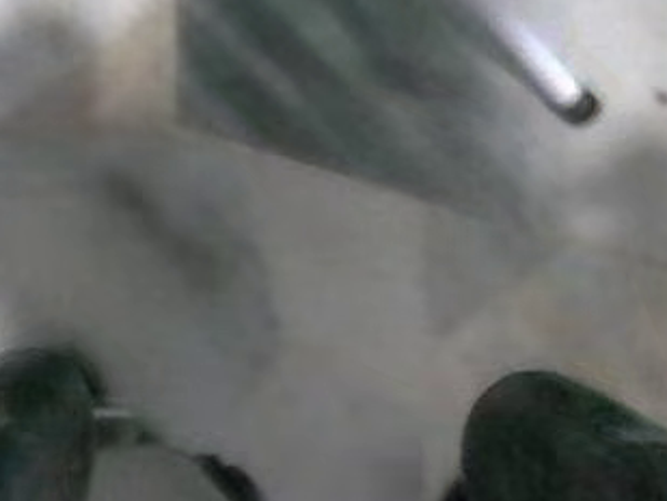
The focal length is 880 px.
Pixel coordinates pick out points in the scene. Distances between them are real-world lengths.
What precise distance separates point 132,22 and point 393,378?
1.065 feet

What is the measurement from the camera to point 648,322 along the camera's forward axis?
741 mm

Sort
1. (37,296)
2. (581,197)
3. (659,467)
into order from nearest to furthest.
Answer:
(659,467), (37,296), (581,197)

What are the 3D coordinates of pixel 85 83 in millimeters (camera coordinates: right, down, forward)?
(-179, -121, 629)

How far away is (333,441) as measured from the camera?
25.24 inches

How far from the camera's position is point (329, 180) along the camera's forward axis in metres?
0.67

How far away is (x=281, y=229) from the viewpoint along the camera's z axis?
2.137 ft

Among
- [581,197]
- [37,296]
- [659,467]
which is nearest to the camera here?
[659,467]

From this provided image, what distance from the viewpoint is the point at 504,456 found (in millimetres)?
97

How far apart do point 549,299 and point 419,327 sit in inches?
4.38

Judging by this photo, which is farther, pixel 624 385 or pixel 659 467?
pixel 624 385

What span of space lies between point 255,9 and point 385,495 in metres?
0.38

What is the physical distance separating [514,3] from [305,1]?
174mm

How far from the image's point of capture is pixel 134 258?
0.62 metres

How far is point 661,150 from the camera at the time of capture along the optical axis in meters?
0.77

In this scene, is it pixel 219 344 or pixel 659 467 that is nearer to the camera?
pixel 659 467

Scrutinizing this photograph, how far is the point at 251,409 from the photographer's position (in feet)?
2.05

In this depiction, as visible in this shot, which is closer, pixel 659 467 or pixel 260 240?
pixel 659 467

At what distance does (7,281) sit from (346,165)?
264 millimetres

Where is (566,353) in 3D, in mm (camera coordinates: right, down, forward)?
(180, 81, 713)

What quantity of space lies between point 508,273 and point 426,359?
96 millimetres

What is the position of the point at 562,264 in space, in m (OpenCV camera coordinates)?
(0.178, 0.012, 0.722)

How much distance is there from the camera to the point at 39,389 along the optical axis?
0.08 metres
